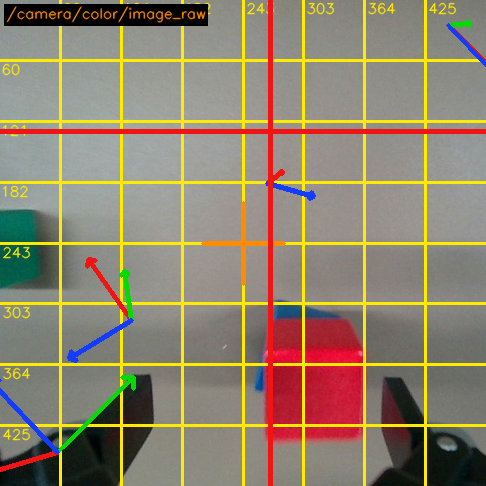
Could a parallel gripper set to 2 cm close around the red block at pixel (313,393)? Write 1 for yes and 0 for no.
0
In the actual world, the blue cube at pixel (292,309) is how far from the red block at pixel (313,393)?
9.5 cm
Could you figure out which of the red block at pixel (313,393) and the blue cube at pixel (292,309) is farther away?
the blue cube
